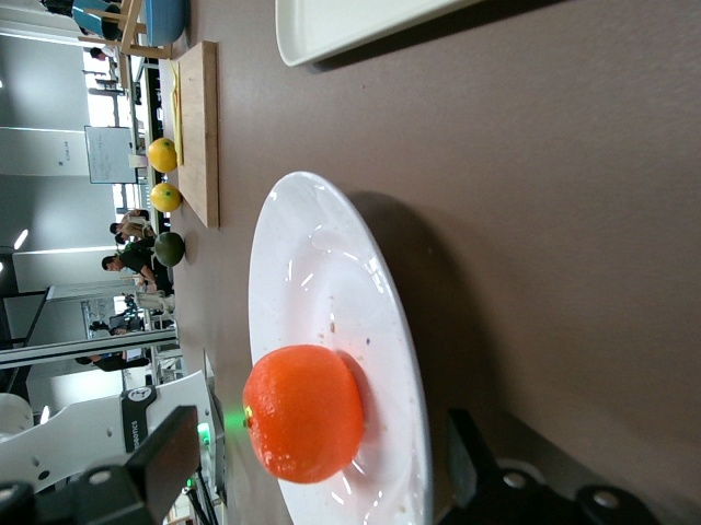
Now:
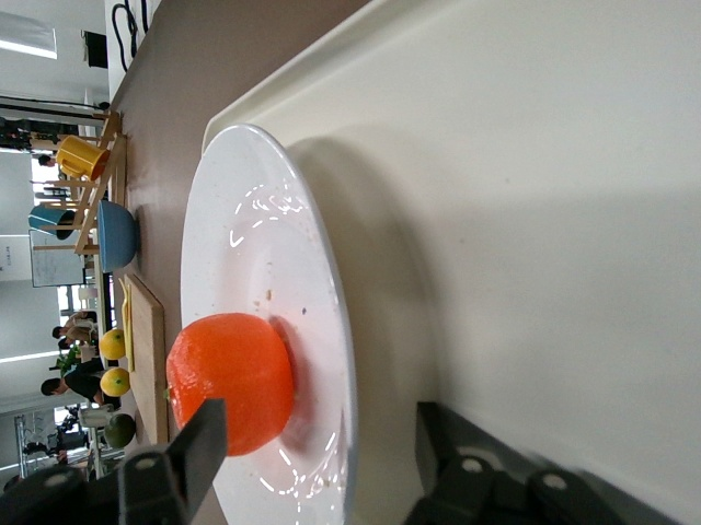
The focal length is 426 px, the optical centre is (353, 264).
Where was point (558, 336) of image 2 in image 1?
out of view
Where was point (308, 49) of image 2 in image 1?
out of view
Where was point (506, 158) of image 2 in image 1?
out of view
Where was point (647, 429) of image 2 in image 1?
out of view
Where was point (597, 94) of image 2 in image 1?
out of view
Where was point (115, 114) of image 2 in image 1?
out of view
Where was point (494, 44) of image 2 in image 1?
out of view
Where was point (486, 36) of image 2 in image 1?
out of view
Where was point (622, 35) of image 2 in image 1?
out of view
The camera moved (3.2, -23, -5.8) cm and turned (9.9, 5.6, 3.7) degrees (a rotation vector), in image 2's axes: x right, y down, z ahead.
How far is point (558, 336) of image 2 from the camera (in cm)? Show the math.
Same point in image 1: out of view, so can't triangulate
Depth ≈ 10.6 cm
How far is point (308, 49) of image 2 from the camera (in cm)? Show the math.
Same point in image 1: out of view, so can't triangulate
Depth ≈ 19.8 cm
